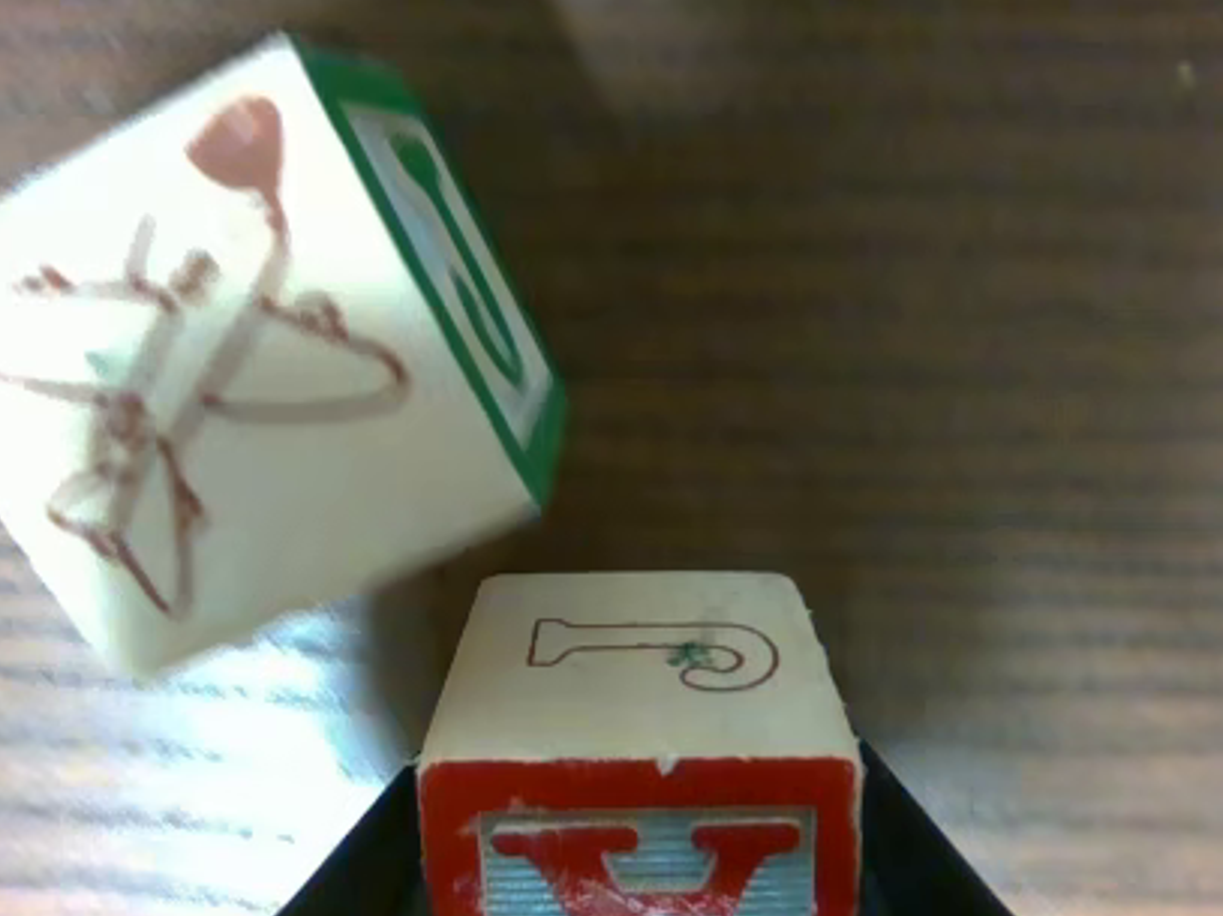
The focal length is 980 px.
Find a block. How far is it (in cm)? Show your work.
Pixel: (641, 773)
Opposite edges: (419, 788), (860, 788)
Size in the image = 860 - 419 = 441 px
Physical size: about 3.0 cm
Depth = focal length * physical size / size in the image = 980 * 3.0 / 441 = 6.7 cm
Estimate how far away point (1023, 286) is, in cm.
8.4
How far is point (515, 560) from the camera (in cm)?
9.2
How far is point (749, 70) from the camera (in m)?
0.080
